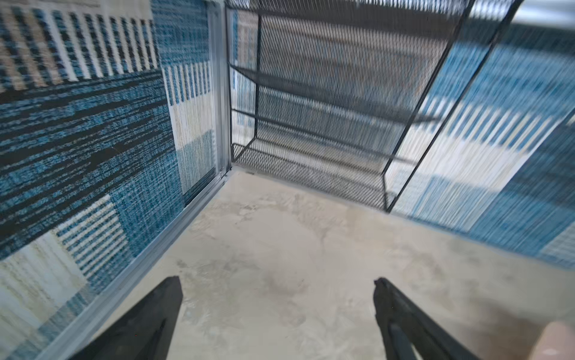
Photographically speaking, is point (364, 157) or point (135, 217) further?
point (364, 157)

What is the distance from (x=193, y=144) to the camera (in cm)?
46.0

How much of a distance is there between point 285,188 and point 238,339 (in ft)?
1.016

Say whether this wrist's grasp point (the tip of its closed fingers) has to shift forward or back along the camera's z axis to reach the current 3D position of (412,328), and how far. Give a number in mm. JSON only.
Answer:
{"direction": "back", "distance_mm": 23}

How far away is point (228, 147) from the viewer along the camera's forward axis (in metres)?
0.543

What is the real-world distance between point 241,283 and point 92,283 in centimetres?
22.7

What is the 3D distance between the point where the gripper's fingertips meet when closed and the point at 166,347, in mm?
51

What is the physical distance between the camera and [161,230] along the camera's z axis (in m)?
0.428

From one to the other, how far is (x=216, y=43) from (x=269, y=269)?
432 millimetres

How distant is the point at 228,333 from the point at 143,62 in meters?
0.375

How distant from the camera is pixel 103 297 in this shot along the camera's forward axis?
12.26 inches

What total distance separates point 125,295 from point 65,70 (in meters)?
0.271

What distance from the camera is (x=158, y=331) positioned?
0.266ft

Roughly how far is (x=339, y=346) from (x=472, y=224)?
0.442 m

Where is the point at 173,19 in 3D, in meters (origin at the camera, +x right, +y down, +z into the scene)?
(-0.167, -0.235, 0.327)

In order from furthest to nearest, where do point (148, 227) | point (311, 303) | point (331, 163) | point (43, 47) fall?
point (331, 163)
point (148, 227)
point (311, 303)
point (43, 47)

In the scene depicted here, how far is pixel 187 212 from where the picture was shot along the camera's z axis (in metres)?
0.437

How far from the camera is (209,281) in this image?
0.308 metres

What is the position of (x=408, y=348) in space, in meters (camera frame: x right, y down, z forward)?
(0.052, 0.064, 0.079)

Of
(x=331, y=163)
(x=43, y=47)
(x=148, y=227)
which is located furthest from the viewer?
(x=331, y=163)

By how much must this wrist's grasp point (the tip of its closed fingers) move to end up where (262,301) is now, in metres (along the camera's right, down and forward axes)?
(-0.020, 0.124, 0.201)

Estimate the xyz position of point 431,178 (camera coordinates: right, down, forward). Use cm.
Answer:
(35.0, 1.0, 45.4)

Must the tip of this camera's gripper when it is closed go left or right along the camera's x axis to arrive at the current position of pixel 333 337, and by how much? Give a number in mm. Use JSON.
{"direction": "right", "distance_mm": 78}

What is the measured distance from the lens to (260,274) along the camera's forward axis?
32.8 centimetres

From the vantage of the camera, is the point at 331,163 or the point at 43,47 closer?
the point at 43,47

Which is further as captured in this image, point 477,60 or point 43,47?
point 477,60

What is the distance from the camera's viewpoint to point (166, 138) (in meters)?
0.378
